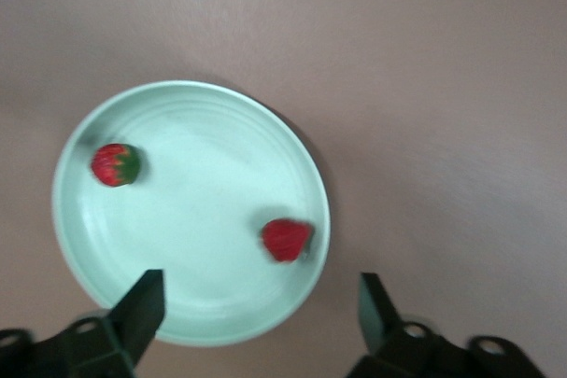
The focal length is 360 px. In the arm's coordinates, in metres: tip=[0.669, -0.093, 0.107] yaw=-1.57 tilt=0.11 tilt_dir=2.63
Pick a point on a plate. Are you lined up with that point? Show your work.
Plate: at (198, 211)
Going straight down, the gripper lands at: (277, 224)
Offset right in the image ≈ -0.062 m
Offset up in the image ≈ 0.001 m
Image right, in the arm's axes = (cos(yaw), sin(yaw)) = (cos(-1.57), sin(-1.57)) = (0.001, -1.000)
Image up, in the arm's axes = (-sin(yaw), cos(yaw)) = (1.000, 0.001)
Move = offset right × image right + offset up × image up = -0.062 × (0.001, -1.000) + 0.001 × (1.000, 0.001) = (0.001, 0.062) m
Target = tip + move = (0.669, -0.093) + (0.001, 0.062) = (0.670, -0.031) m
Distance to move = √(0.001² + 0.062²) = 0.062 m
Lined up (within 0.02 m)? 0.062 ≥ 0.02, so no
